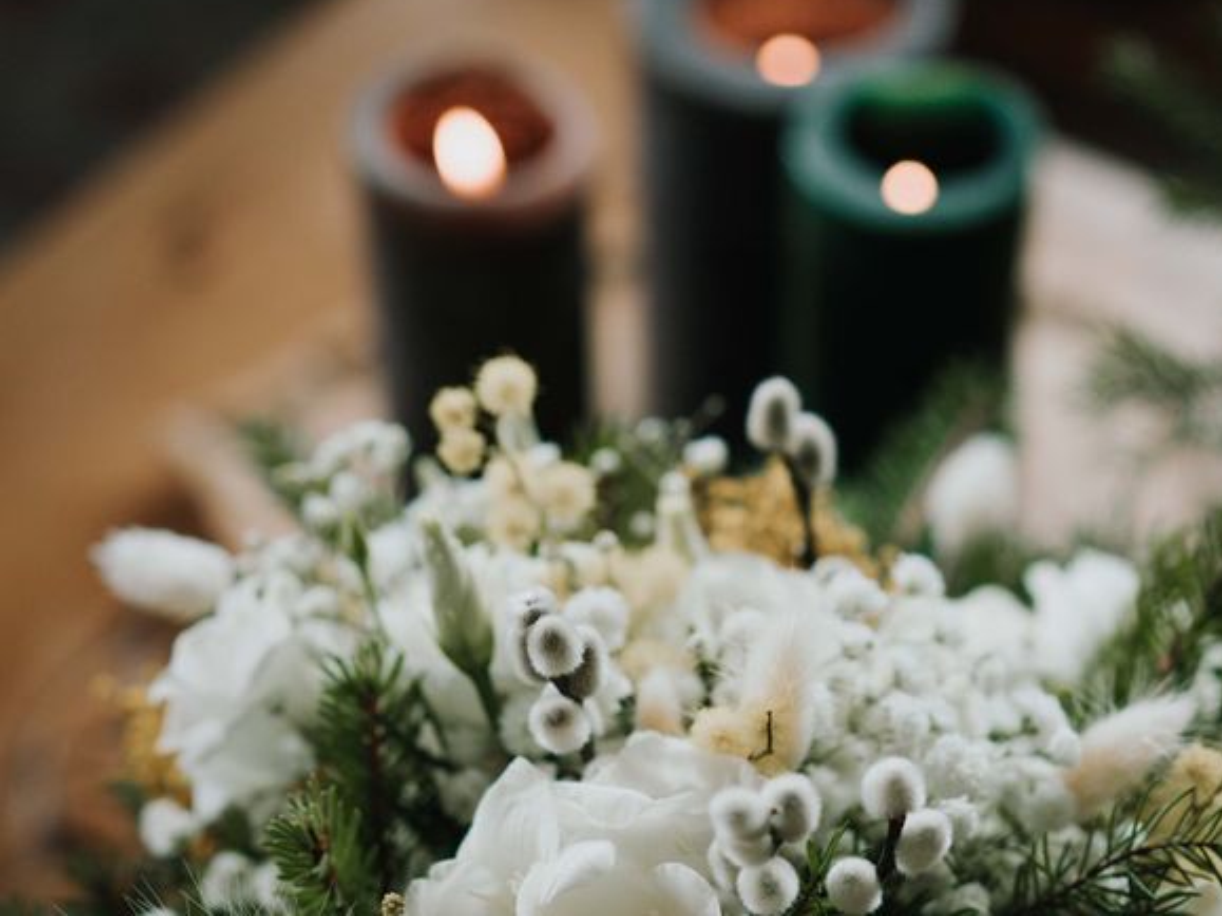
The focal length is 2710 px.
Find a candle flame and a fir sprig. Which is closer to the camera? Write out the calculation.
Candle flame: at (469, 153), depth ≈ 74.6 cm
Fir sprig: at (1201, 596), depth ≈ 56.4 cm
Compare the depths: 56.4 < 74.6
Closer to the camera: fir sprig
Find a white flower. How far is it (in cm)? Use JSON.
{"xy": [163, 573], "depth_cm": 55.2}
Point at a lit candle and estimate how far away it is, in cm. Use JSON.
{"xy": [900, 233], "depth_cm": 68.2}
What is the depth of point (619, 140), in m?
0.979
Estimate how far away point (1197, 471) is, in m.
0.828
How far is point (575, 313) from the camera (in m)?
0.755
